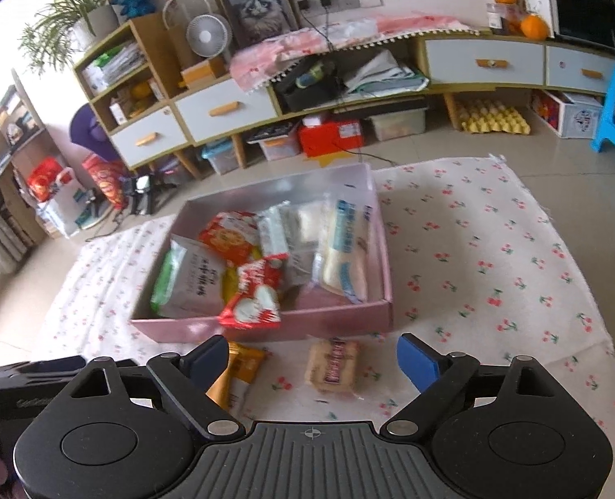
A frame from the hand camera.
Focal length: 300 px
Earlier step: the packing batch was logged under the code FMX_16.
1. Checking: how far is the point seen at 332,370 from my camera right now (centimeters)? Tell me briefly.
Roughly 20.7 centimetres.
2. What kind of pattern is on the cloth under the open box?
It is a pale cloth scattered with small red motifs.
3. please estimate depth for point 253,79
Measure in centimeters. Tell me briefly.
Point 253,79 sits about 90.6 centimetres away.
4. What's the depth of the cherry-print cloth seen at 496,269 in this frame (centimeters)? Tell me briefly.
That's 23.8 centimetres.
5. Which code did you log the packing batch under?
The packing batch was logged under the code FMX_16.
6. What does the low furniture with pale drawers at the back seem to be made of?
Wood, with light-coloured drawer fronts
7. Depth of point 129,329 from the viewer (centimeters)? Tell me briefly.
It's roughly 31.6 centimetres from the lens.
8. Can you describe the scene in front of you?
An open box holding several packets sits on a patterned cloth on the floor, with a couple more packets lying between it and my black gripper. Behind it are low wooden furniture with pale drawers, plastic containers and assorted household items.
